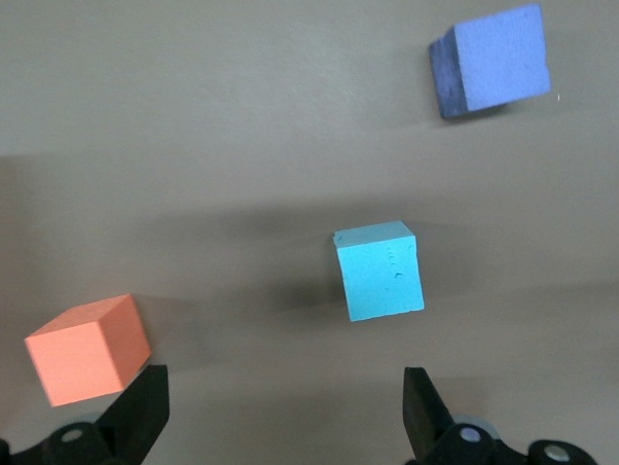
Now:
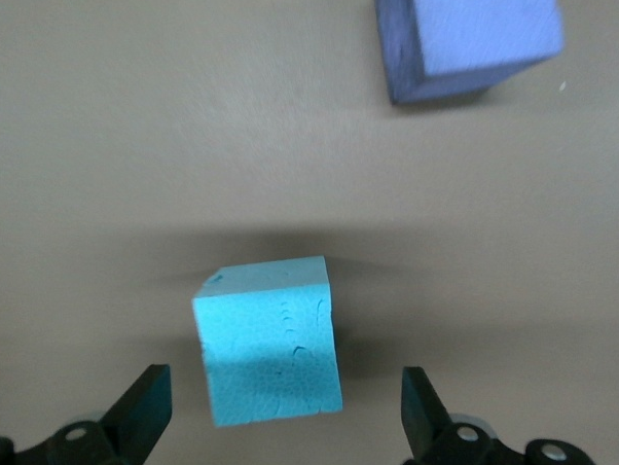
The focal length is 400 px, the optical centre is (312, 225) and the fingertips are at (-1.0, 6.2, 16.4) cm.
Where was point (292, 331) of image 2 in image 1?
[394, 264]
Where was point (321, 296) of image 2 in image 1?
[410, 243]
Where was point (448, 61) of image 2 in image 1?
[482, 102]
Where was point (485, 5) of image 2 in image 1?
[503, 67]
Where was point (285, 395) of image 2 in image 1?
[390, 301]
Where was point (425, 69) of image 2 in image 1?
[467, 107]
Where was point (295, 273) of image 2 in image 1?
[388, 231]
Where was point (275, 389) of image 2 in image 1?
[385, 298]
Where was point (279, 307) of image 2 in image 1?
[386, 250]
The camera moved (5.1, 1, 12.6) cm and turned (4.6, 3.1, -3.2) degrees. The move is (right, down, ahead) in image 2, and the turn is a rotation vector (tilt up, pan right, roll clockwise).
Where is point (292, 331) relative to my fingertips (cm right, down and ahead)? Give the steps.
Same point in image 1: (394, 264)
Lens distortion: small
Corrected for the turn = (394, 264) rotated by (-4.6, -3.1, 3.2) degrees = (369, 300)
Shift in x = 369 - 292 = 77 px
Pixels from centre = 369 - 312 = 57 px
Depth = (focal length × move right - pixels from centre × move ahead) / shift = (400 × 5.1 - 57 × 12.6) / 77 = (2040 - 718.2) / 77 = 1321.8 / 77 = 17.2 cm
Right of the camera = (x - centre x) × depth / focal length = (292 - 312) × 17.2 / 400 = -0.9 cm
Down from the camera = (y - centre y) × depth / focal length = (331 - 225) × 17.2 / 400 = 4.6 cm
Offset = (right, down, depth) - fingertips = (-0.9, 4.6, 17.2) - (-1.0, 6.2, 16.4) = (0.1, -1.6, 0.8) cm
Between the fingers? maybe
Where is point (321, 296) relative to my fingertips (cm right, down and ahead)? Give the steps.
Same point in image 1: (410, 243)
Lens distortion: small
Corrected for the turn = (410, 243) rotated by (-4.6, -3.1, 3.2) degrees = (386, 280)
Shift in x = 386 - 321 = 65 px
Pixels from centre = 386 - 312 = 74 px
Depth = (focal length × move right - pixels from centre × move ahead) / shift = (400 × 5.1 - 74 × 12.6) / 65 = (2040 - 932.4) / 65 = 1107.6 / 65 = 17.0 cm
Right of the camera = (x - centre x) × depth / focal length = (321 - 312) × 17.0 / 400 = 0.4 cm
Down from the camera = (y - centre y) × depth / focal length = (296 - 225) × 17.0 / 400 = 3.0 cm
Offset = (right, down, depth) - fingertips = (0.4, 3.0, 17.0) - (-1.0, 6.2, 16.4) = (1.4, -3.2, 0.6) cm
Between the fingers? no
